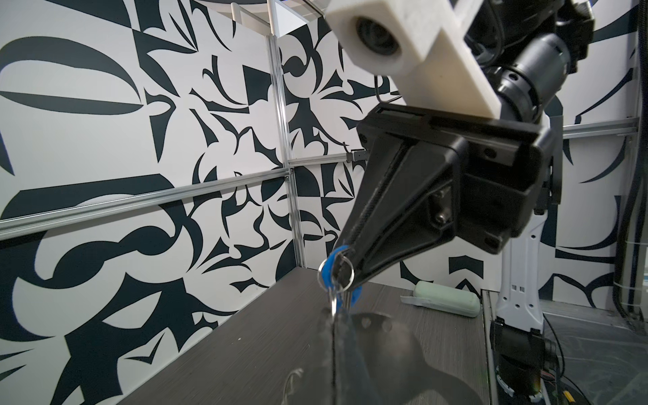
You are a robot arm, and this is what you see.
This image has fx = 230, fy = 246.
Tell me the distance from the viewpoint to the pale green case near <446, 302>.
Answer:
About 0.646 m
Looking at this photo, is the point at <255, 257> or the point at <161, 17> farther from where the picture was taken?
Answer:
The point at <255, 257>
Is the point at <484, 158> less than 0.24 m away from where the picture was taken?
Answer:
Yep
From the camera's viewpoint, is the point at <320, 379> closer in than the point at <354, 166>?
Answer:
Yep
Need depth of the point at <360, 356> from the camera.
Answer:
About 0.069 m
So how far away from us is the point at <383, 255> in this picture?
Answer:
About 0.127 m
